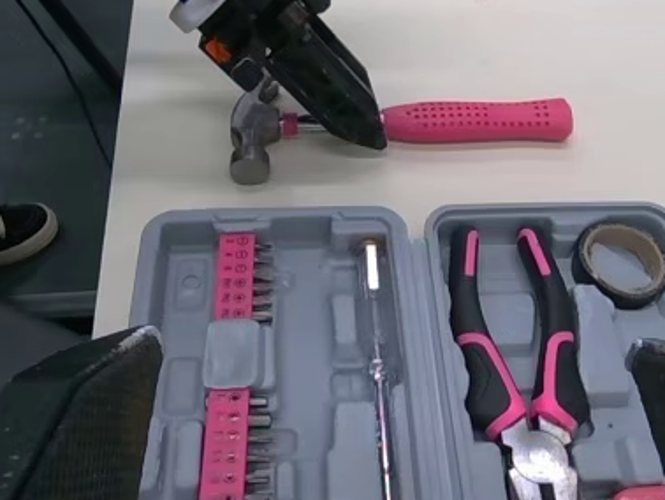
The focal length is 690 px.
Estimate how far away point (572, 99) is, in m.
0.39
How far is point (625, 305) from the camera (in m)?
0.30
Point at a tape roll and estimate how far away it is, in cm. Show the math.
Position in the image: (606, 235)
Opposite edges: (580, 236), (664, 290)
Span in the image = sqrt((664 - 580)**2 + (290 - 236)**2) = 100 px
True span ~ 4.3 cm
Depth = focal length * true span / span in the image = 690 * 4.3 / 100 = 29.7 cm
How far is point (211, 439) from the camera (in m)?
0.26
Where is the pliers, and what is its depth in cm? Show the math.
Position in the image: (532, 437)
Opposite edges: (466, 409), (584, 390)
Span in the image = sqrt((584 - 466)**2 + (409 - 390)**2) = 120 px
True span ~ 4.8 cm
Depth = focal length * true span / span in the image = 690 * 4.8 / 120 = 27.6 cm
